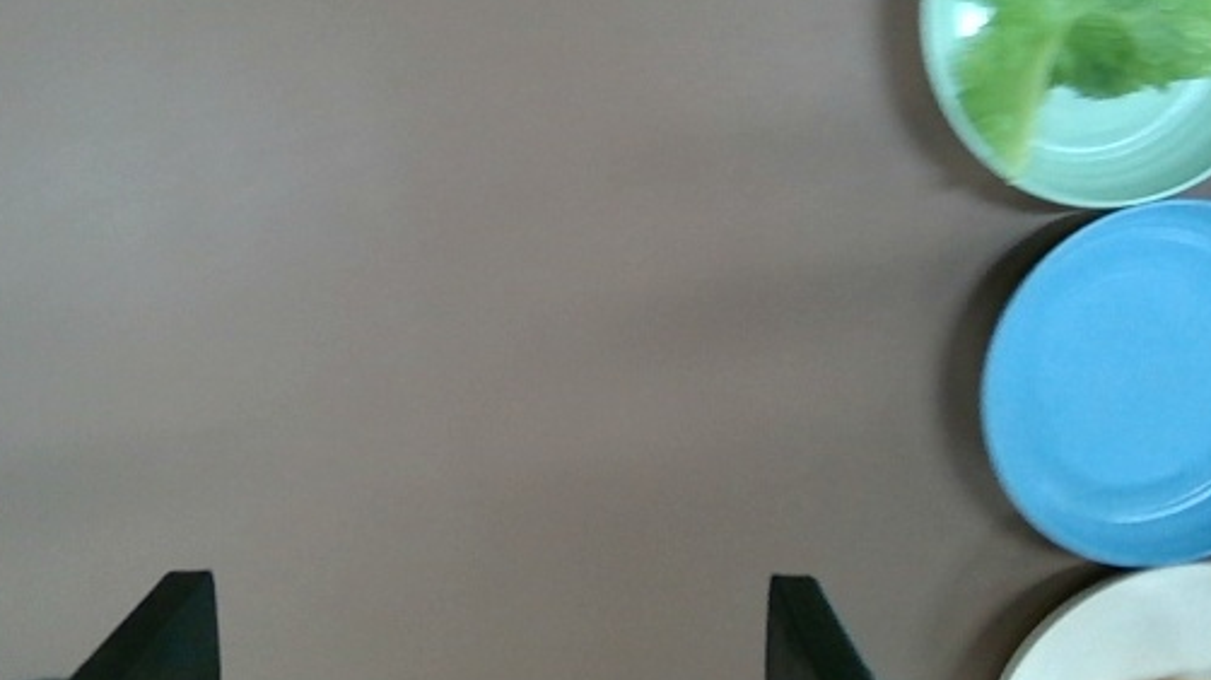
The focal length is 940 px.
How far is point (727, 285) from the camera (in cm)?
49.5
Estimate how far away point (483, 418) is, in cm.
49.7
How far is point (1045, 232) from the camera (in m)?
0.500
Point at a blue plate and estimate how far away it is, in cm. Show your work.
Location: (1151, 353)
Opposite edges: (1148, 206), (1148, 565)
Apparent size = 565 − 206 = 359 px
Physical size ≈ 19.6 cm
Distance from the camera = focal length × physical size / apparent size = 940 × 19.6 / 359 = 51.3 cm
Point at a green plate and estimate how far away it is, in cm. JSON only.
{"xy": [1118, 153], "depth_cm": 48.0}
